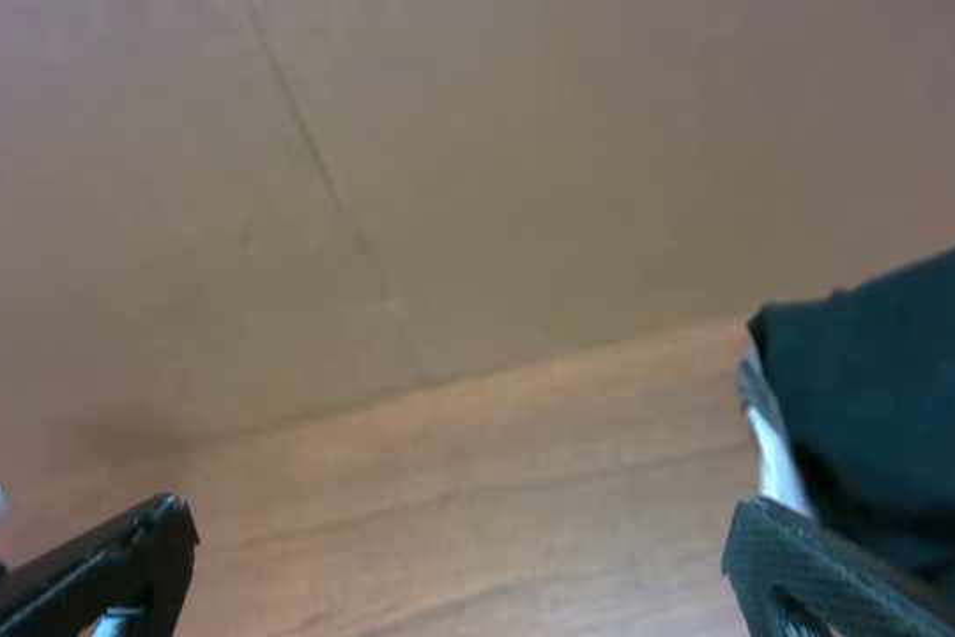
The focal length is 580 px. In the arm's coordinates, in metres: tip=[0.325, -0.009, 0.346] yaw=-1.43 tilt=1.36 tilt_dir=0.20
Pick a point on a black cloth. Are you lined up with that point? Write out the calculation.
Black cloth: at (895, 360)
Where the gripper would land if lowered vertically: below the image
Gap right in the image ≈ 0.193 m
Gap up in the image ≈ 0.182 m
Image right, in the arm's axes = (cos(yaw), sin(yaw)) = (cos(-1.43), sin(-1.43)) = (0.140, -0.990)
Image up, in the arm's axes = (-sin(yaw), cos(yaw)) = (0.990, 0.140)
Move = gap right × image right + gap up × image up = 0.193 × (0.140, -0.990) + 0.182 × (0.990, 0.140) = (0.207, -0.166) m
Target = tip + move = (0.325, -0.009) + (0.207, -0.166) = (0.532, -0.175) m
Distance to move = √(0.207² + (-0.166)²) = 0.265 m
Lined up (within 0.02 m)? 0.265 ≥ 0.02, so no
